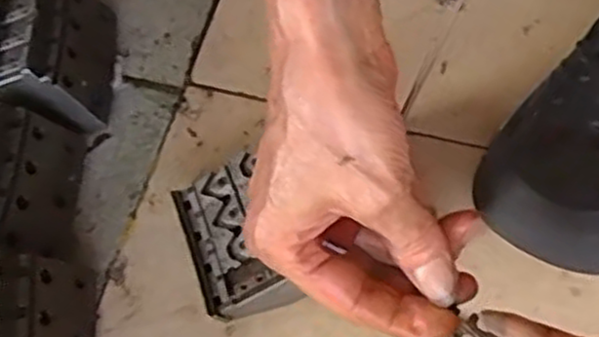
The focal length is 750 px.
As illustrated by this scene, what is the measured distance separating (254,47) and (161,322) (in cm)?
19.5

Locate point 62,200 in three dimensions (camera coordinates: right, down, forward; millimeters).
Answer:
(-137, 18, 440)

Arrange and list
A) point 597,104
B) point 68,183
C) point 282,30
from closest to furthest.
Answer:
1. point 282,30
2. point 597,104
3. point 68,183

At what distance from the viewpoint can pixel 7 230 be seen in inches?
15.86

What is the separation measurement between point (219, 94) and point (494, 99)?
0.181 meters

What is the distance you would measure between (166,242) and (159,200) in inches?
1.10

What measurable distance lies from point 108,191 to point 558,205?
0.263 m

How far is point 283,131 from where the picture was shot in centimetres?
28.5

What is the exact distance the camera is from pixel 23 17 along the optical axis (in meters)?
0.449

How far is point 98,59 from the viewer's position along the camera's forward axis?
476 mm

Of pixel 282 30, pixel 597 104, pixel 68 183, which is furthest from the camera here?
pixel 68 183

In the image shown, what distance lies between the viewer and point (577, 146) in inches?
15.70

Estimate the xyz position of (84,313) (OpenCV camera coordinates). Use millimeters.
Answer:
(-115, 78, 410)

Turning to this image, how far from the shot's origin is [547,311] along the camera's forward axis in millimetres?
427

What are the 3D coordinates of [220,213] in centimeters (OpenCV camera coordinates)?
(-4.4, 2.5, 42.2)

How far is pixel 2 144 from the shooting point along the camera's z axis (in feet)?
1.346

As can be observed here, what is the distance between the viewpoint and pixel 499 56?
19.86 inches

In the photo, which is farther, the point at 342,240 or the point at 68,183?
the point at 68,183

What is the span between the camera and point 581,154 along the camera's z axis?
0.397m

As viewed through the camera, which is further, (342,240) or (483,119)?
(483,119)

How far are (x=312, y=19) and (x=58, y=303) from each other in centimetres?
21.6

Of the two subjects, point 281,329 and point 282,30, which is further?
point 281,329

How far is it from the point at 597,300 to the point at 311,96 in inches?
9.64
